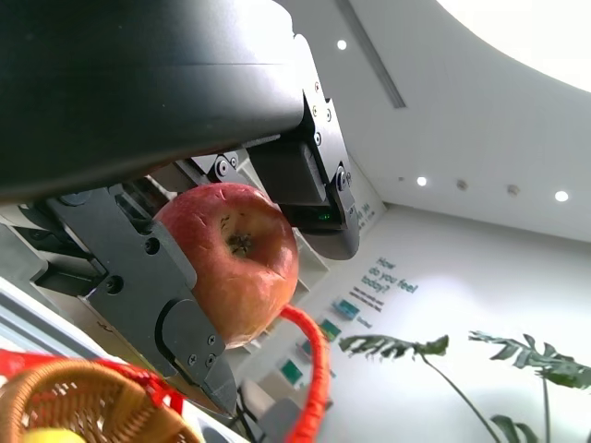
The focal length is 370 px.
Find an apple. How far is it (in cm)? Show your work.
Location: (236, 240)
Edge pixels: (204, 185), (272, 320)
Apparent span = √((272 − 204)² + (320 − 185)²) = 151 px
Actual span ≈ 5.4 cm
Depth = focal length × actual span ÷ apparent span = 370 × 5.4 ÷ 151 = 13.2 cm
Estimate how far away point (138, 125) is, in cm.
6.0
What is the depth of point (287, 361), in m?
3.767
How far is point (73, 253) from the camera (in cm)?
7.9
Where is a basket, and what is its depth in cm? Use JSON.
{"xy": [83, 397], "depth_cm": 25.2}
